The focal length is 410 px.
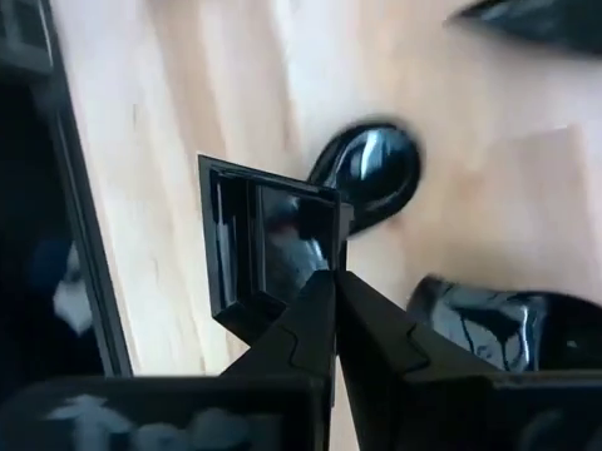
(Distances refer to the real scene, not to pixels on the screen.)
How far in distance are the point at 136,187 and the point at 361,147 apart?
0.140 meters

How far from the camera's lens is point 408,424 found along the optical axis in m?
0.060

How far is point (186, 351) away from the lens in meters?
0.253

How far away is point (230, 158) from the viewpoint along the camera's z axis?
23.5cm

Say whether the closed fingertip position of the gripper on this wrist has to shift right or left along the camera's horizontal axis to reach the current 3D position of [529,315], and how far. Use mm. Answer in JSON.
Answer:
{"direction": "right", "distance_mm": 86}

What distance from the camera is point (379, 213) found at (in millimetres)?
208

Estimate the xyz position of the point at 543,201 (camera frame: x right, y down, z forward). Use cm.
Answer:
(11.9, -1.2, 19.8)

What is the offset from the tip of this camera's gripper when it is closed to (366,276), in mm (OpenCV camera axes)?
(24, 10, 113)

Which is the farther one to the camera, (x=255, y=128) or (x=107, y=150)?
(x=107, y=150)

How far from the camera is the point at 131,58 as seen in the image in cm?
24.4

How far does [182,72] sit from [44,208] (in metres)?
0.143

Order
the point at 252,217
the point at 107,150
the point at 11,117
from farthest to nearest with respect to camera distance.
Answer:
the point at 11,117 > the point at 107,150 > the point at 252,217

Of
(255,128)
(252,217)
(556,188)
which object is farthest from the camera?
(255,128)

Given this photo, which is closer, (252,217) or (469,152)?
(252,217)

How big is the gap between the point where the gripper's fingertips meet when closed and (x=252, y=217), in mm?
52

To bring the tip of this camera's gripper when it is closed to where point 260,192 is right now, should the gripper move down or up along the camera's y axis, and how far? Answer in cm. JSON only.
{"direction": "up", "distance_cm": 2.9}

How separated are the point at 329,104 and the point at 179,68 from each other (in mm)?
91

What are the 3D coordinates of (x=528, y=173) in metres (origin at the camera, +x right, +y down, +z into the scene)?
(0.112, -0.026, 0.199)

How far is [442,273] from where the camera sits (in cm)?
21.3

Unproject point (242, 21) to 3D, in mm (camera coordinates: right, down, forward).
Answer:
(-32, -113, 226)

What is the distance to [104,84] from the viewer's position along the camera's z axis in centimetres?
24.9

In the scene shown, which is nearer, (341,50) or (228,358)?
(341,50)

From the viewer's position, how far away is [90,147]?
25.6 centimetres

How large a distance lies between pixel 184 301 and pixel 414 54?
0.624ft

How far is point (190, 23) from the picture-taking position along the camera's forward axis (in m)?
0.233

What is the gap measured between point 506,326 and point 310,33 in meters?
0.174

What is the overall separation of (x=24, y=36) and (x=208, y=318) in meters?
0.192
